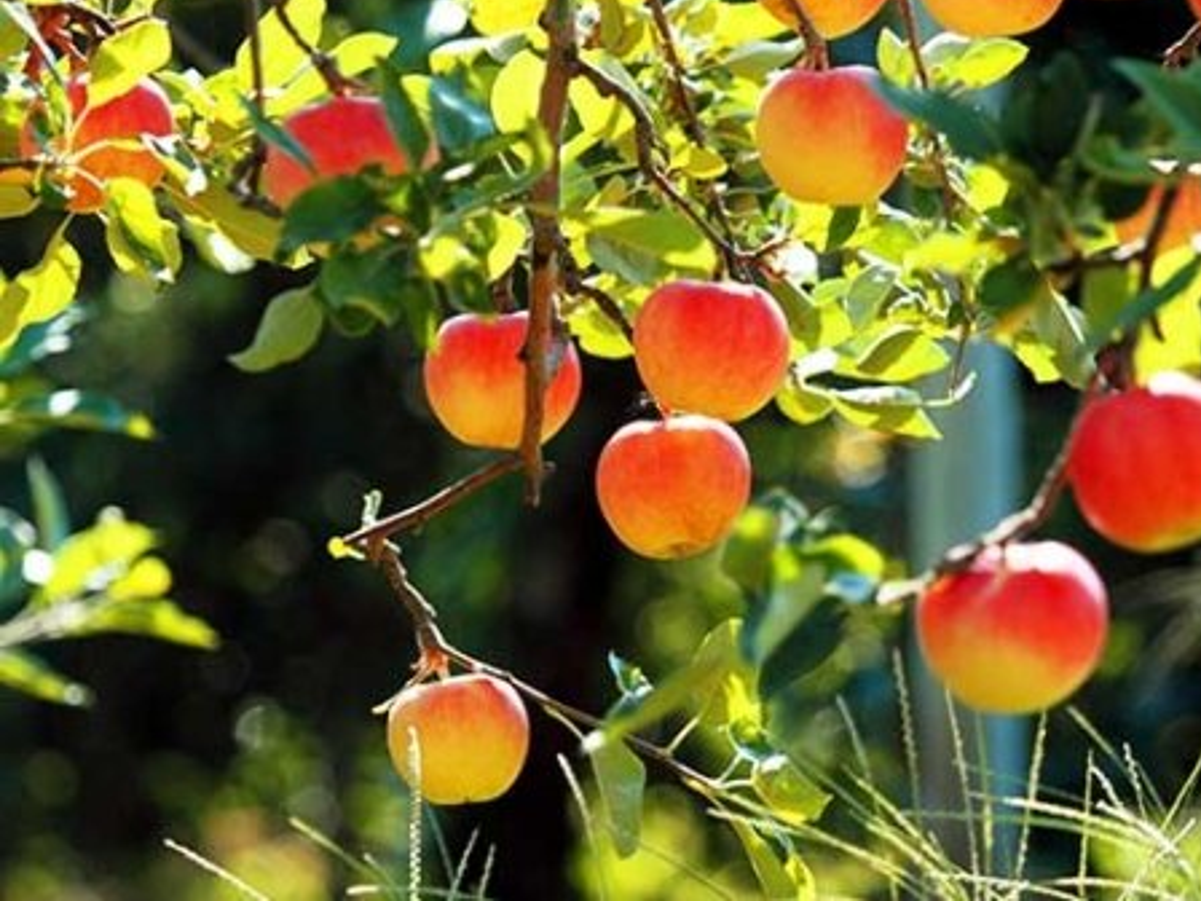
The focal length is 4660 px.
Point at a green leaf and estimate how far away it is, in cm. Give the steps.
Location: (620, 792)
Endpoints: (612, 741), (628, 856)
Apparent span = √((628 - 612)² + (856 - 741)²) = 116 px
Actual span ≈ 5.9 cm
Depth = focal length × actual span / apparent span = 4660 × 5.9 / 116 = 237.0 cm
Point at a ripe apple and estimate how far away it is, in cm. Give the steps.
Location: (1014, 626)
Endpoints: (926, 658), (1105, 593)
Apparent span = √((1105 - 926)² + (658 - 593)²) = 190 px
Actual span ≈ 7.4 cm
Depth = focal length × actual span / apparent span = 4660 × 7.4 / 190 = 181.5 cm
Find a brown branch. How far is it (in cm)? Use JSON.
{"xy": [550, 207], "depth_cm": 206.7}
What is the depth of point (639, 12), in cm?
249.8
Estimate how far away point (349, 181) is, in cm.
199.9
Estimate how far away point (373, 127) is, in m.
2.093
